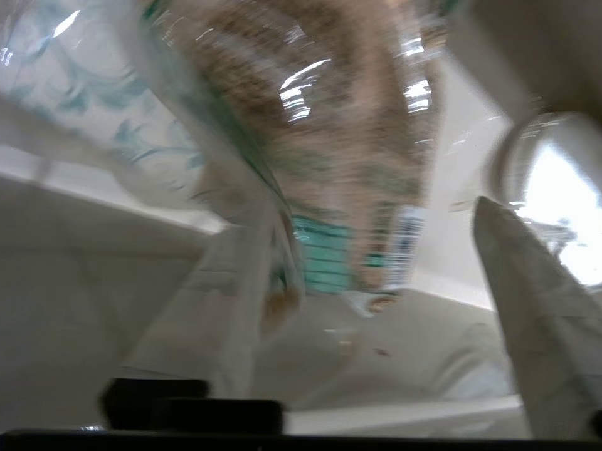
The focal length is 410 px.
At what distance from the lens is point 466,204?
1.460 feet

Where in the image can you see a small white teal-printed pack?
(92, 113)

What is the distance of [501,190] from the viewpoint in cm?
42.4

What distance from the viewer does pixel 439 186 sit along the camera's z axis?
410 mm

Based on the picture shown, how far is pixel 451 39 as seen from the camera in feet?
1.072

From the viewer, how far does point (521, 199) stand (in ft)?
1.356
